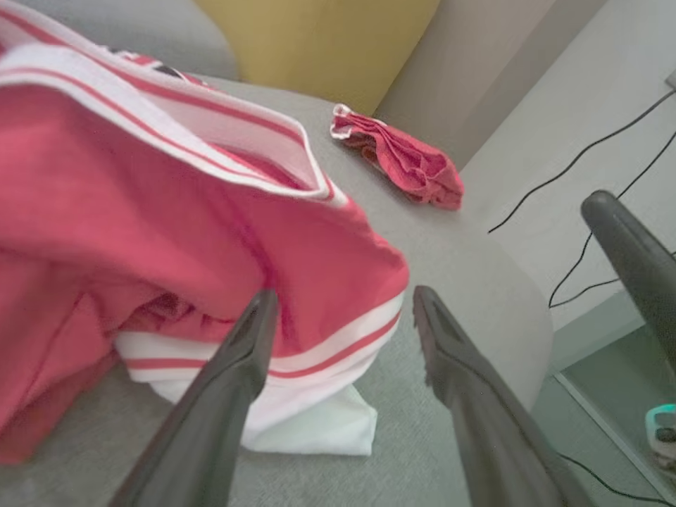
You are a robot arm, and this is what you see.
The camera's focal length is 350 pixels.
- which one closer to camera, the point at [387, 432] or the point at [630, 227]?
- The point at [630, 227].
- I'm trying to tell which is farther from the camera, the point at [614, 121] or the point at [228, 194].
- The point at [614, 121].
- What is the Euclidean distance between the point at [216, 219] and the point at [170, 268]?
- ~2.3 cm.
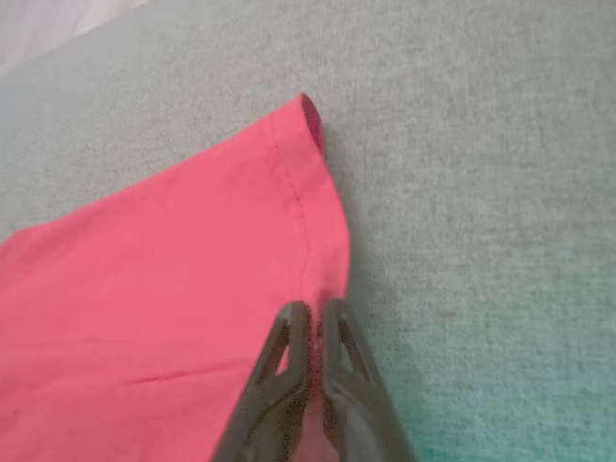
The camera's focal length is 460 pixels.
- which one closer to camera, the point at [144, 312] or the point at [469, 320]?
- The point at [469, 320].
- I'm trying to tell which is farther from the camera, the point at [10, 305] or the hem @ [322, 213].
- The point at [10, 305].
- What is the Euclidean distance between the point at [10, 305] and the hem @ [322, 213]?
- ~14.5 cm.
